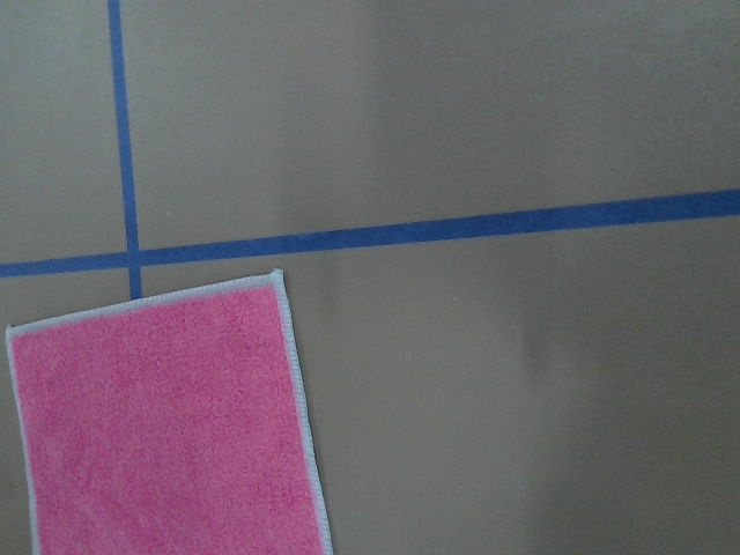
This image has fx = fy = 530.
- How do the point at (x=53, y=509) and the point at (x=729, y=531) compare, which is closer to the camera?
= point at (x=729, y=531)
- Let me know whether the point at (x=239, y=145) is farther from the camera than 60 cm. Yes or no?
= No.
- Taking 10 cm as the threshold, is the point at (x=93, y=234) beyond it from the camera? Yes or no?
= Yes.
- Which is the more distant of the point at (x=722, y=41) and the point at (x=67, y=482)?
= point at (x=67, y=482)
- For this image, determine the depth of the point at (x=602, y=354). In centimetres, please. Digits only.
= 22.6
